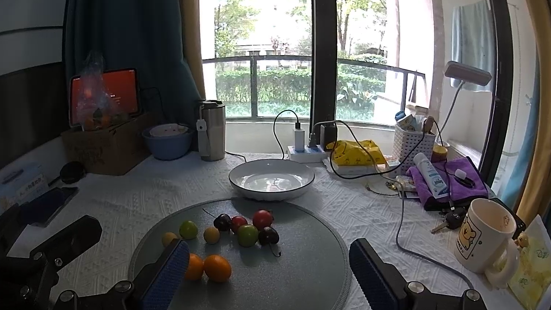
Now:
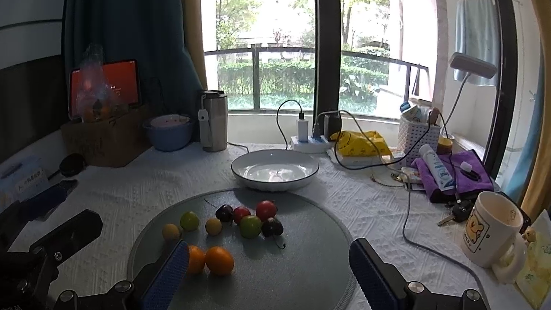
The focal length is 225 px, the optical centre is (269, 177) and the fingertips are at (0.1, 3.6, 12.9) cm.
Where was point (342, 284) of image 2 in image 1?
[336, 290]
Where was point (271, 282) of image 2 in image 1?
[267, 288]
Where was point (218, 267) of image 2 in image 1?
[217, 274]
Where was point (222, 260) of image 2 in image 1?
[220, 267]
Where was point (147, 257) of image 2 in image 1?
[147, 264]
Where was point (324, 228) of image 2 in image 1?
[319, 236]
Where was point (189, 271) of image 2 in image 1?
[188, 276]
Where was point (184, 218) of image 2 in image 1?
[183, 227]
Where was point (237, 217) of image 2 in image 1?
[234, 226]
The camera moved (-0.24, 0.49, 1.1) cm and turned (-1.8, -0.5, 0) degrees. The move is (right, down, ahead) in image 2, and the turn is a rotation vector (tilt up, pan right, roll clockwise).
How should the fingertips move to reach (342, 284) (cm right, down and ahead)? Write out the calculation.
In image 1: (336, 290)
Lens distortion: too large to triangulate
Depth by eye ≈ 23.0 cm
Right of the camera ≈ 8.5 cm
Down from the camera ≈ 12.4 cm
Offset = (right, down, depth) - fingertips = (8.5, 12.4, 23.0) - (0.1, 3.6, 12.9) = (8.4, 8.8, 10.1) cm
Between the fingers? no
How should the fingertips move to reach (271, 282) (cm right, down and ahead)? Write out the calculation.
In image 1: (267, 288)
Lens distortion: small
With the camera's turn undone = (267, 288) rotated by (1.8, 0.5, 0) degrees = (269, 279)
Shift in y = 279 - 282 = -3 px, too small to triangulate
Depth by eye ≈ 24.0 cm
Right of the camera ≈ 0.2 cm
Down from the camera ≈ 12.0 cm
Offset = (right, down, depth) - fingertips = (0.2, 12.0, 24.0) - (0.1, 3.6, 12.9) = (0.1, 8.4, 11.1) cm
Between the fingers? no
